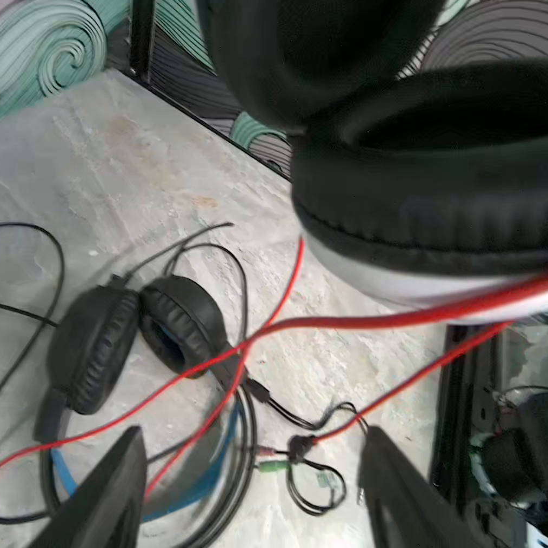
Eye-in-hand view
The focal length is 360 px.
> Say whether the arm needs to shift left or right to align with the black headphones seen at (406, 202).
Pretty sure it's right.
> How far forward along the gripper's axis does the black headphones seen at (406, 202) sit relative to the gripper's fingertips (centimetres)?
Still 1.3 cm.
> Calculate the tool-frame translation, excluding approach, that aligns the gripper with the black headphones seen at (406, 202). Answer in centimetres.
Shift 3.5 cm right and 5.7 cm up.
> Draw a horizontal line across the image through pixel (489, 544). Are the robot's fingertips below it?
No.
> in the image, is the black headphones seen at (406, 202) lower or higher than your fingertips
The black headphones seen at (406, 202) is higher in the image.
